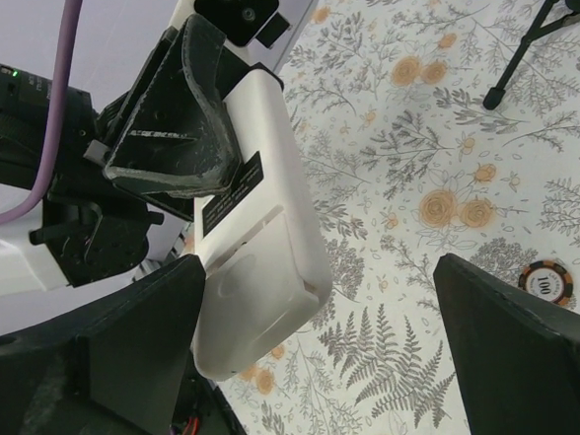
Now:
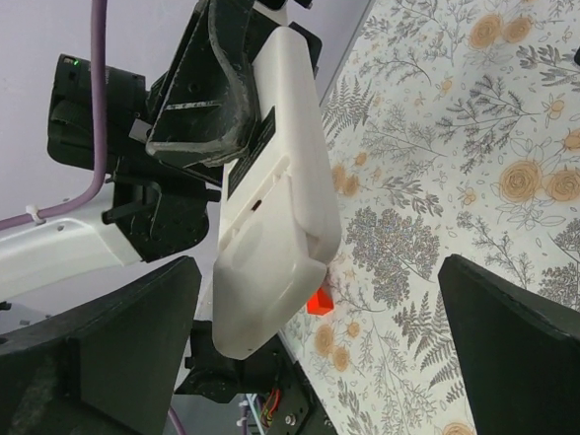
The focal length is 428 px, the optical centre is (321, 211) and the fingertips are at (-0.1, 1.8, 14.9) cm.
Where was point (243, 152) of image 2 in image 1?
[223, 191]
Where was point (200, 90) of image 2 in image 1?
[166, 118]
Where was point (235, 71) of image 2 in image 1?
[212, 108]
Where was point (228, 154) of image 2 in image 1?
[204, 190]
